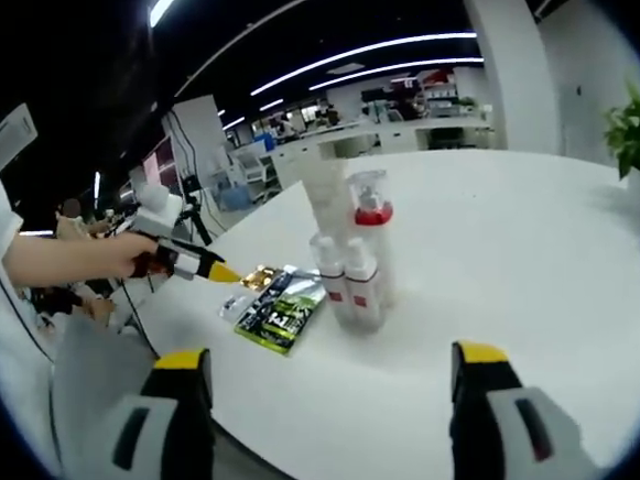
Is pixel 436,410 nearer to the camera than pixel 481,269, or the other way round? Answer: Pixel 436,410 is nearer the lens.
Check whether the distance from the camera to pixel 422,406 is below 80mm. Answer: no
Need depth of pixel 523,273 from the camera. A rough figure will do. Answer: Its depth is about 230mm.
How far does pixel 166,346 lie from the point of view of this shot? A rough figure will do. Answer: That's 316mm.
I need to know which of pixel 393,433 and pixel 164,302 is farther from the camera. Answer: Pixel 164,302.
What's the straight distance from pixel 393,433 over to pixel 166,346? A rough figure will do. Answer: Looks like 384mm.
